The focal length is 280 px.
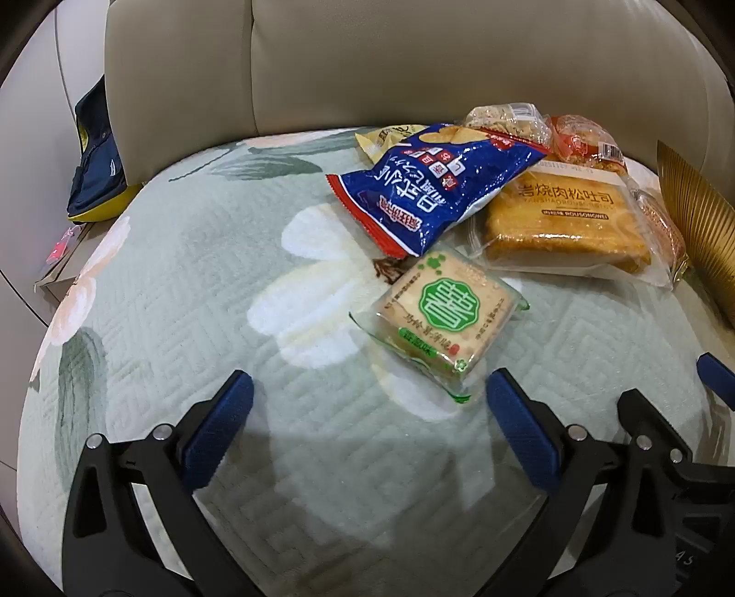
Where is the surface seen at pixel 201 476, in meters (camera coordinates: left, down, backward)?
(0.050, 0.052, -0.062)

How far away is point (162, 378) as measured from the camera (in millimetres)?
104

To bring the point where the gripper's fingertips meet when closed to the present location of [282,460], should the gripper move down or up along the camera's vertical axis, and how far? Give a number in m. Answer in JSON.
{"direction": "down", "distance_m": 0.023}

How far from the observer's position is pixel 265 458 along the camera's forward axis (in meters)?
0.089

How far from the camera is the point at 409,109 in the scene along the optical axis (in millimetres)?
259

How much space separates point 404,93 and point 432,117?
4.1cm

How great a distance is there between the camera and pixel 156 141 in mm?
270

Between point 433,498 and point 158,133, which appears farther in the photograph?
point 158,133

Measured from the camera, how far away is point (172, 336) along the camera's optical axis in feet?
0.387

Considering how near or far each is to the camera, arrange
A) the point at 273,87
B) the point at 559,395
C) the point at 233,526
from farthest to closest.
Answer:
the point at 273,87 > the point at 559,395 > the point at 233,526

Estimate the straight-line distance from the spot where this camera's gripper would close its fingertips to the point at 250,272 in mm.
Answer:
81

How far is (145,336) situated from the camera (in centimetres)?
11.7

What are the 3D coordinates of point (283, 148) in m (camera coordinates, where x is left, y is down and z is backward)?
(0.085, -0.154, -0.248)

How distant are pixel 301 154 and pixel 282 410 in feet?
0.743

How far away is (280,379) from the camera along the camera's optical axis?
0.357ft

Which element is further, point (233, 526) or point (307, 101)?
point (307, 101)

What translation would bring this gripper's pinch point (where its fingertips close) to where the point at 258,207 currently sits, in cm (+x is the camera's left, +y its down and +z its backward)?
(7.6, -10.0, -4.9)

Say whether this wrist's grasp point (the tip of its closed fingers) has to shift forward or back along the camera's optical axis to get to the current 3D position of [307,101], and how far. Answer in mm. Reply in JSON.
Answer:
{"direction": "forward", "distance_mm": 126}

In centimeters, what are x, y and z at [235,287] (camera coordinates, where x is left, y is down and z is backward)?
(6.9, -0.7, -13.7)

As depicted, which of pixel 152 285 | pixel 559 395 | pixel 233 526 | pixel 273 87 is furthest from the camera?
pixel 273 87

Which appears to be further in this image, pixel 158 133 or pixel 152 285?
pixel 158 133

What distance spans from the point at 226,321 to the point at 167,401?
0.049m

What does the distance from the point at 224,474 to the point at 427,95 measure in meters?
0.351

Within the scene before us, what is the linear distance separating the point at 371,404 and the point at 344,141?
9.72 inches

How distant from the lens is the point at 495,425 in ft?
0.305

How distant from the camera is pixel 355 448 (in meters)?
0.092

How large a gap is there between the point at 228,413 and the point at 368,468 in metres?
0.053
